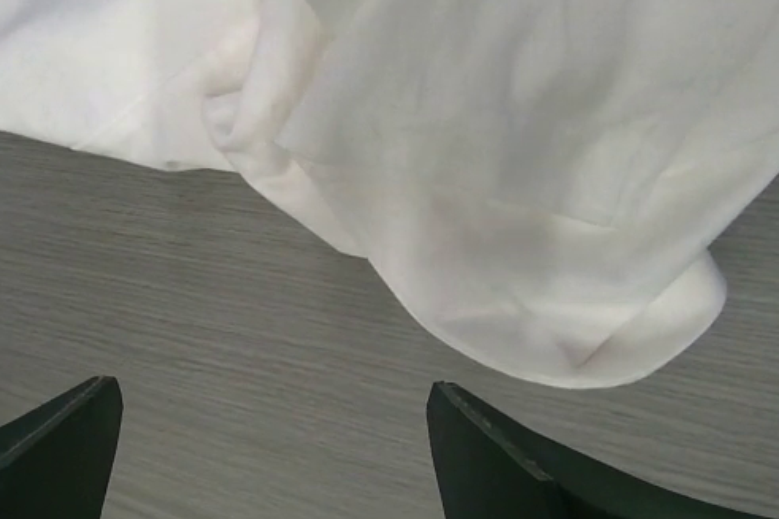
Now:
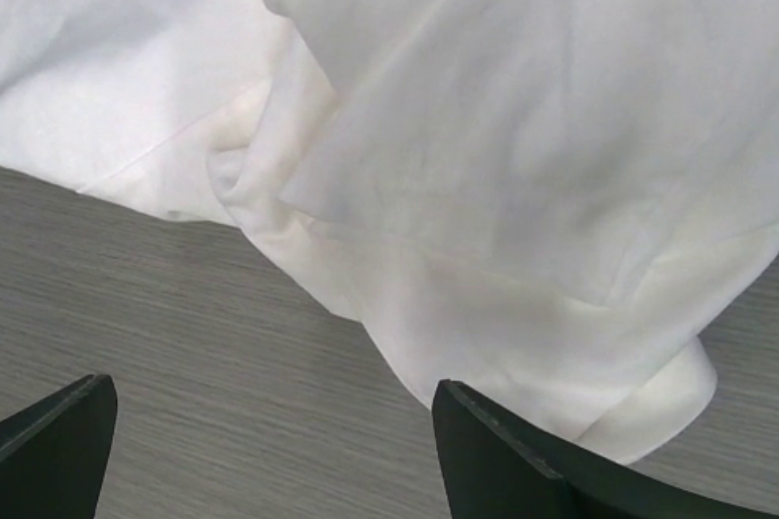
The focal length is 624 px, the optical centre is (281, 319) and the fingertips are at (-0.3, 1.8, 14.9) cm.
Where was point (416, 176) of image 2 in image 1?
[413, 109]
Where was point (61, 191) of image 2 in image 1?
[56, 149]
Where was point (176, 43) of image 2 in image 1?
out of view
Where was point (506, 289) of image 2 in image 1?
[511, 216]
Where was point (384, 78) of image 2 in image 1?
[373, 11]
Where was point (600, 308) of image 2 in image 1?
[607, 229]
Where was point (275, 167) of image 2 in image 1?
[269, 109]
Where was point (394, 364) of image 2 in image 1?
[403, 298]
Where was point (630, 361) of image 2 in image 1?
[640, 277]
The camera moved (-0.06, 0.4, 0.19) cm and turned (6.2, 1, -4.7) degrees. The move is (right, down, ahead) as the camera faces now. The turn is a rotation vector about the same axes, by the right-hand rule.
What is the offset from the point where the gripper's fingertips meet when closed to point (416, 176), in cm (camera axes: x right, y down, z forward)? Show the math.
Match in image 1: (413, 109)
Lens distortion: small
Without the rotation = (413, 109) rotated by (-6.2, -1, 4.7) degrees = (412, 193)
Shift in y = 193 − 176 = 17 px
Pixels from centre = 193 − 319 = -126 px
Depth = (focal length × move down − pixels from centre × move ahead) ÷ shift = (624 × 0.4 − (-126) × 0.19) ÷ 17 = (249.6 − (-23.94)) ÷ 17 = 273.54 ÷ 17 = 16.1 cm
Right of the camera = (x − centre x) × depth ÷ focal length = (416 − 281) × 16.1 ÷ 624 = 3.5 cm
Down from the camera = (y − centre y) × depth ÷ focal length = (176 − 319) × 16.1 ÷ 624 = -3.7 cm
From the fingertips = (right, down, depth) − fingertips = (3.5, -3.7, 16.1) − (-0.3, 1.8, 14.9) = (3.8, -5.5, 1.2) cm
Would closing now pinch that exact spot? no
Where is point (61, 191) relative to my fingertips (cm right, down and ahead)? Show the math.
Match in image 1: (56, 149)
Lens distortion: small, but the parallax is too slight for a reliable depth
Depth ≈ 29.6 cm
Right of the camera = (x − centre x) × depth ÷ focal length = (61 − 281) × 29.6 ÷ 624 = -10.4 cm
Down from the camera = (y − centre y) × depth ÷ focal length = (191 − 319) × 29.6 ÷ 624 = -6.1 cm
From the fingertips = (right, down, depth) − fingertips = (-10.4, -6.1, 29.6) − (-0.3, 1.8, 14.9) = (-10.1, -7.9, 14.7) cm
Would closing now pinch that exact spot? no
